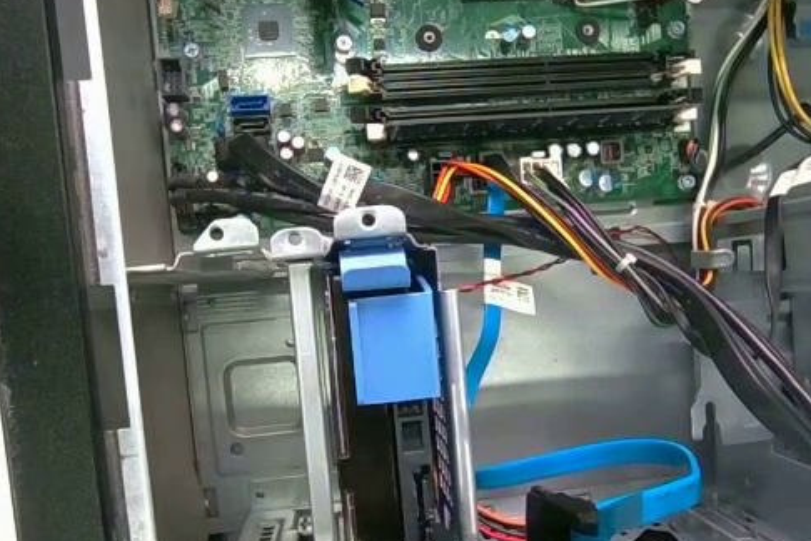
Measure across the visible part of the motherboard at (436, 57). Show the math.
Real size ≈ 23.7 cm
Opposite edges: (159, 57), (688, 57)
Size in the image = 688 - 159 = 529 px
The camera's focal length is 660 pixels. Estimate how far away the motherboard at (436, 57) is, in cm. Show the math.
Distance from the camera = focal length * real size / size in the image = 660 * 23.7 / 529 = 29.6 cm
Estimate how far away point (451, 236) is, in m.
0.250
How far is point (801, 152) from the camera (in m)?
0.327
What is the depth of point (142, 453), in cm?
14.9
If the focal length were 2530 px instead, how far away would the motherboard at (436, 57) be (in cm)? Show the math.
Distance from the camera = focal length * real size / size in the image = 2530 * 23.7 / 529 = 113.3 cm
